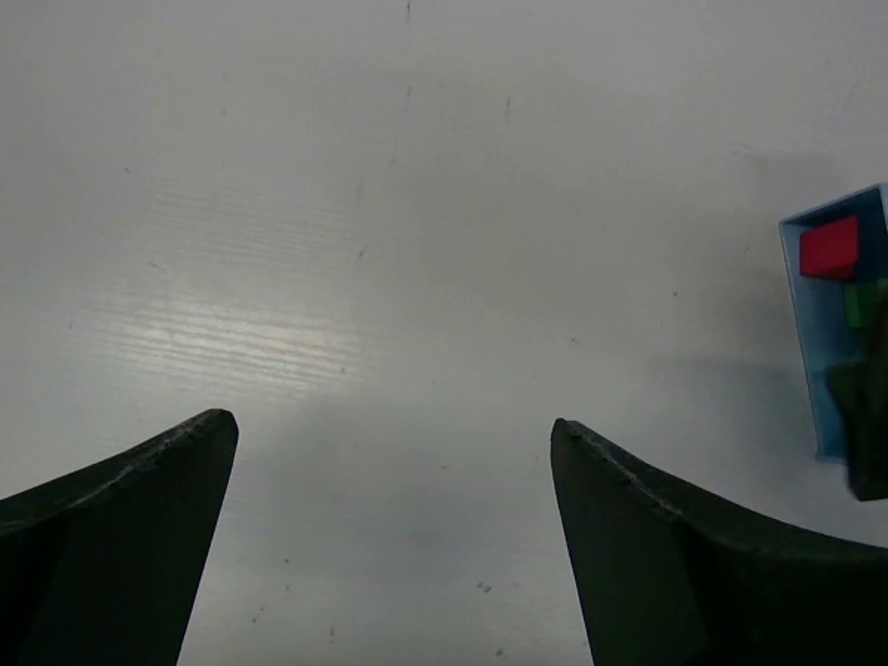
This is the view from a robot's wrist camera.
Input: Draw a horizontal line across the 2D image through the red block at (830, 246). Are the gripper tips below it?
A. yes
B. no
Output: A
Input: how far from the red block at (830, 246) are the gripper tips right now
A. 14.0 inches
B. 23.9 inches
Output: A
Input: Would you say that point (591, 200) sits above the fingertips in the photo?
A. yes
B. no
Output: A
